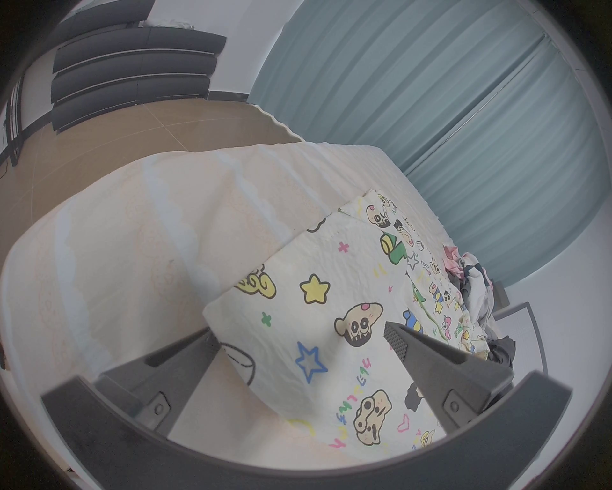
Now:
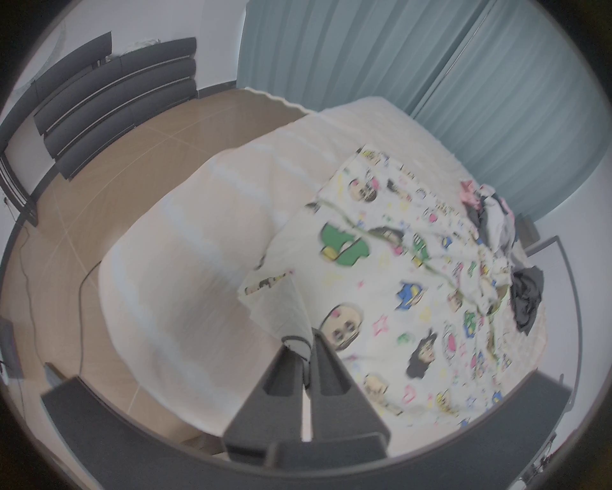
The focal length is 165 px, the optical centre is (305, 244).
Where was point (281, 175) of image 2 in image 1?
[233, 206]
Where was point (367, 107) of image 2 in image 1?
[366, 153]
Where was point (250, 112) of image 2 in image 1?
[250, 129]
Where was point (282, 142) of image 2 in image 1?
[256, 160]
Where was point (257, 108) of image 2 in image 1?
[258, 127]
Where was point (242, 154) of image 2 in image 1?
[192, 161]
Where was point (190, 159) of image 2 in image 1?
hidden
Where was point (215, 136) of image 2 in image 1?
[206, 141]
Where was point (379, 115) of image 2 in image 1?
[376, 164]
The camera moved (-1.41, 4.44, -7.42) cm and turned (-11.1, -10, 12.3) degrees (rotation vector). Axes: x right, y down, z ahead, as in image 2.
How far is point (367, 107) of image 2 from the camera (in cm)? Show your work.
In image 1: (366, 153)
Lens distortion: too large to triangulate
Depth: about 53.5 cm
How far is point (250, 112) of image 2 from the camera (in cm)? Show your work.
In image 1: (250, 129)
Lens distortion: too large to triangulate
Depth: about 105.4 cm
